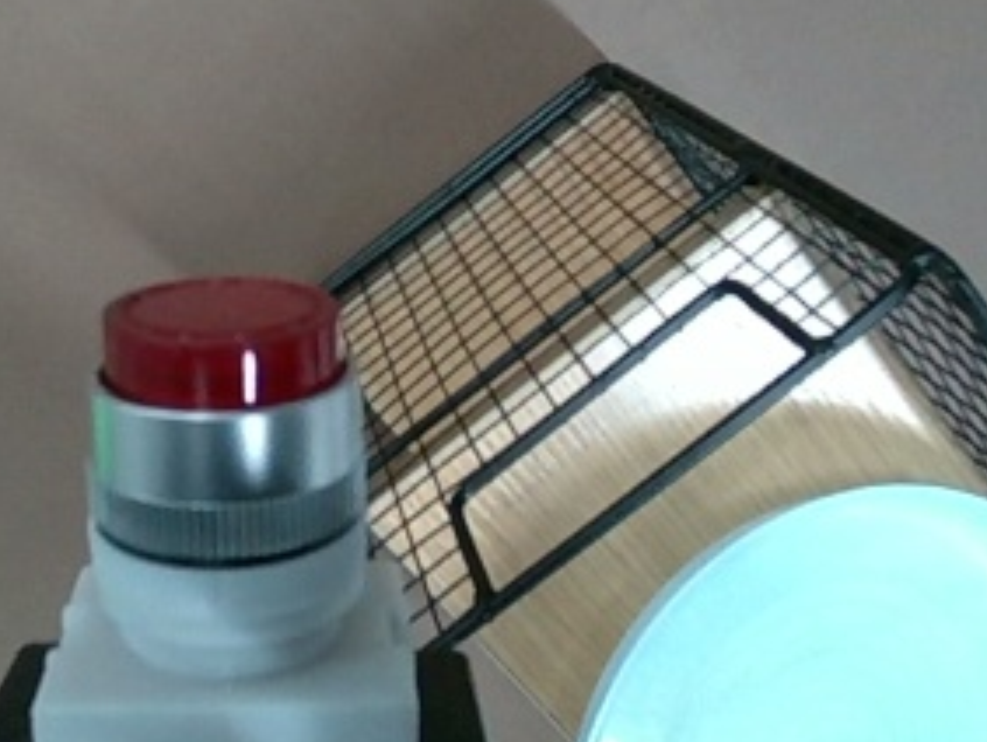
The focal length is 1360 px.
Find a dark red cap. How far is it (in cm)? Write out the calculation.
Position in the image: (187, 341)
Opposite edges: (106, 343), (341, 343)
Apparent size = 341 − 106 = 235 px
Actual size ≈ 2.3 cm
Depth = focal length × actual size ÷ apparent size = 1360 × 2.3 ÷ 235 = 13.3 cm
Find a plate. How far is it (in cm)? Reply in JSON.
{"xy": [880, 684], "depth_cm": 43.1}
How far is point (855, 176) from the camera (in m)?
0.549
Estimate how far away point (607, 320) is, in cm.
38.2
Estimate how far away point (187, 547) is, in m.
0.131
